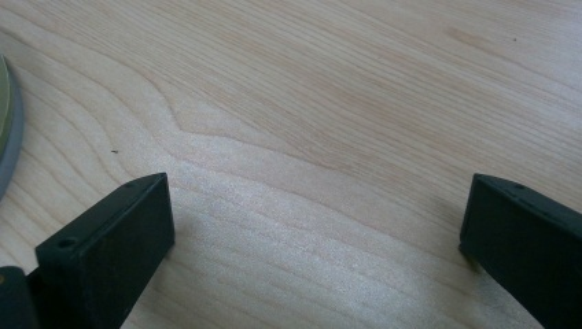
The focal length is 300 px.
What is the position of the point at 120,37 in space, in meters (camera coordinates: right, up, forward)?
(-0.080, 0.059, 0.138)

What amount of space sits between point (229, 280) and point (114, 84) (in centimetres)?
9.6

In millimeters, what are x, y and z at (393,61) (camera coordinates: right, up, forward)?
(45, 45, 130)

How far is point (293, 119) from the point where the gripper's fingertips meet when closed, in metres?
0.03

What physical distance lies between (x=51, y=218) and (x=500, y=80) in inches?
7.06

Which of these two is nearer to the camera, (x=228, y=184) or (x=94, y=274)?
(x=94, y=274)

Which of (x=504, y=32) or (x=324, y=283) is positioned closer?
(x=324, y=283)

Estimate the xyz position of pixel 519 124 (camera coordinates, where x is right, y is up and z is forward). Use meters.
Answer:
(0.089, 0.016, 0.115)

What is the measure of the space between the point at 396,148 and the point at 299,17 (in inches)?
3.18

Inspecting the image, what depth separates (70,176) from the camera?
107 mm

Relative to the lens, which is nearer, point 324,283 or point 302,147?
point 324,283

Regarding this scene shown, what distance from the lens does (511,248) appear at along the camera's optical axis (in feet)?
0.23

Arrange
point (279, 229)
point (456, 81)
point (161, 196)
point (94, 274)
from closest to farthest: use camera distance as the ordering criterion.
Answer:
point (94, 274) < point (161, 196) < point (279, 229) < point (456, 81)

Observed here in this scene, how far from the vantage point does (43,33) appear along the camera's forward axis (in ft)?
0.46

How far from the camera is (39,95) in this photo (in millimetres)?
123

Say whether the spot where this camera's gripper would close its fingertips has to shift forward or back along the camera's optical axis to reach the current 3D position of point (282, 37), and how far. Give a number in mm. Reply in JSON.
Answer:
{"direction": "forward", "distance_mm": 25}

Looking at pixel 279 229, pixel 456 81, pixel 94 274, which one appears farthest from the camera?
pixel 456 81

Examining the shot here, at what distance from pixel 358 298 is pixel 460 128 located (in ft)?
0.25

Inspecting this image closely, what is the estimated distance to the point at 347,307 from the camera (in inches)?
3.43

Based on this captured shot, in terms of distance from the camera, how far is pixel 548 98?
0.395 ft

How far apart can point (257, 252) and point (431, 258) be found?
55 mm

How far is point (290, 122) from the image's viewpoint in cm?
11.6

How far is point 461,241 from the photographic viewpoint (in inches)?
3.72

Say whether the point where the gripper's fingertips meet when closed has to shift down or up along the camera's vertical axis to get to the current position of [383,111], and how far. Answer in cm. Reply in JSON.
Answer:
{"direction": "up", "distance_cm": 2.7}

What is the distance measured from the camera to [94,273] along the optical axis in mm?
54

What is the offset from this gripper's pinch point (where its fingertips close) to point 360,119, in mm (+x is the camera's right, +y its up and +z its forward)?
(18, 24, 4)

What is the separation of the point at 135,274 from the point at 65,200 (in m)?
0.06
